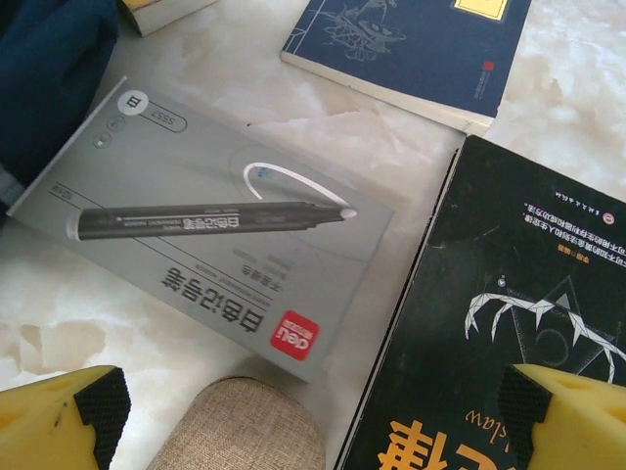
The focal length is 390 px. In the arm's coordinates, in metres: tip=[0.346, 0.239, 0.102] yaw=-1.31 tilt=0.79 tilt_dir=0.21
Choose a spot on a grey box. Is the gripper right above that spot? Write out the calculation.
Grey box: pixel (275, 291)
Where the gripper would land: (306, 380)
Gap right in the image ~ -0.013 m
Gap up in the image ~ 0.037 m
Image right, in the arm's axes = (cos(yaw), sin(yaw)) = (cos(-1.31), sin(-1.31)) = (0.258, -0.966)
Image up, in the arm's axes = (-sin(yaw), cos(yaw)) = (0.966, 0.258)
Move = gap right * image right + gap up * image up = -0.013 * (0.258, -0.966) + 0.037 * (0.966, 0.258) = (0.032, 0.022) m
New position = tip + move = (0.346, 0.239) + (0.032, 0.022) = (0.378, 0.261) m
Length of the move = sqrt(0.032**2 + 0.022**2) = 0.039 m
Lined up (within 0.02 m)? 0.039 >= 0.02, so no
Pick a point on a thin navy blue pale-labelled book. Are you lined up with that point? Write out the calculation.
Thin navy blue pale-labelled book: pixel (433, 58)
Where the gripper would land: (306, 380)
Gap right in the image ~ 0.077 m
Gap up in the image ~ 0.181 m
Image right, in the arm's axes = (cos(yaw), sin(yaw)) = (cos(-1.31), sin(-1.31)) = (0.258, -0.966)
Image up, in the arm's axes = (-sin(yaw), cos(yaw)) = (0.966, 0.258)
Move = gap right * image right + gap up * image up = 0.077 * (0.258, -0.966) + 0.181 * (0.966, 0.258) = (0.195, -0.028) m
New position = tip + move = (0.346, 0.239) + (0.195, -0.028) = (0.541, 0.211) m
Length of the move = sqrt(0.195**2 + (-0.028)**2) = 0.197 m
Lined up (within 0.02 m)? 0.197 >= 0.02, so no
